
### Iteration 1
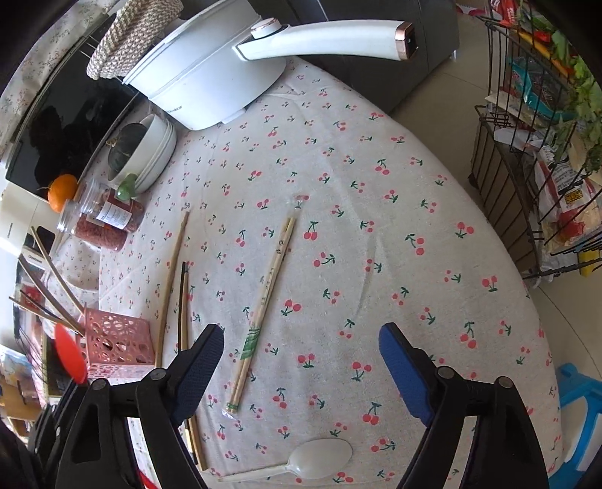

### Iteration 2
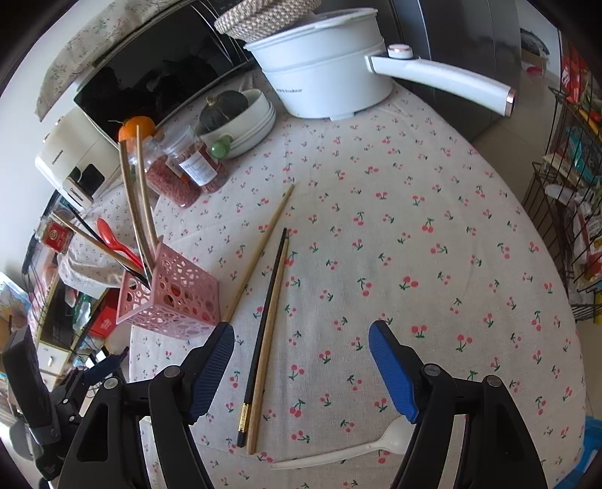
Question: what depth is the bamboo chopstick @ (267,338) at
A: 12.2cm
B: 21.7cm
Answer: B

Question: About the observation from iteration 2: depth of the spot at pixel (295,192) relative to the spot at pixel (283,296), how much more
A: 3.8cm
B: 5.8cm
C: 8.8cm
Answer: B

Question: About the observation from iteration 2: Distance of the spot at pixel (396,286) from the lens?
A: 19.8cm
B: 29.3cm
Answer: A

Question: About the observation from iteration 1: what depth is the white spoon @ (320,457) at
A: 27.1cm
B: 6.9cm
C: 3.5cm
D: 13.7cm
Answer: D

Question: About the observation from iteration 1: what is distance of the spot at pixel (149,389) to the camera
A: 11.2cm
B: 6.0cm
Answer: B

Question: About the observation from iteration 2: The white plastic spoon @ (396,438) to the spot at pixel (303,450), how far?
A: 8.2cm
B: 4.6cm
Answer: A

